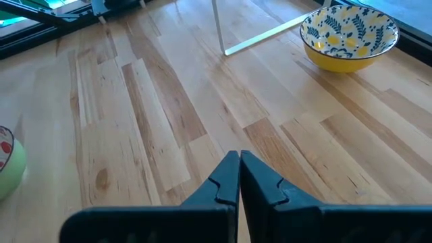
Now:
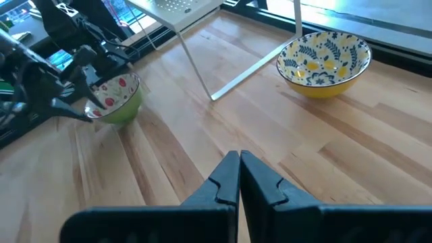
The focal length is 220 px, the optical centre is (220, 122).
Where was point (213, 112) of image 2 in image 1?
[224, 66]
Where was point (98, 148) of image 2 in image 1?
[100, 80]
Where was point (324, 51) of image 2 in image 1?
[349, 27]
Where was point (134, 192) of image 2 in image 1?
[132, 128]
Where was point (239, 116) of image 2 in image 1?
[249, 75]
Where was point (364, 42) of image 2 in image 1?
[394, 24]
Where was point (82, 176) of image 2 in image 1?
[79, 104]
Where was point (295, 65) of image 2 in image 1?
[317, 36]
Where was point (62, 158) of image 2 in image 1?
[60, 84]
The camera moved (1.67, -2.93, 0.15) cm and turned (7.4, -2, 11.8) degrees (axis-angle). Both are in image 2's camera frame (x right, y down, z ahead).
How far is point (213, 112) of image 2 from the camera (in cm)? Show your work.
Match in image 1: (224, 66)
Lens distortion: small
With the camera's turn undone = (224, 66) rotated by (-7.4, 2, -11.8) degrees = (223, 95)
Parallax in y = 95 − 112 = -17 px
Pixels from centre = 95 − 122 = -27 px
Depth = (focal length × move down − pixels from centre × move ahead) / parallax = (220 × (-2.93) − (-27) × 0.15) / (-17) = (-644.6 − (-4.05)) / (-17) = -640.55 / (-17) = 37.7 cm
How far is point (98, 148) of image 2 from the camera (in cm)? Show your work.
Match in image 1: (100, 80)
Lens distortion: small
With the camera's turn undone = (100, 80) rotated by (-7.4, 2, -11.8) degrees = (108, 133)
Parallax in y = 133 − 148 = -15 px
Pixels from centre = 133 − 122 = 11 px
Depth = (focal length × move down − pixels from centre × move ahead) / parallax = (220 × (-2.93) − 11 × 0.15) / (-15) = (-644.6 − 1.65) / (-15) = -646.25 / (-15) = 43.1 cm
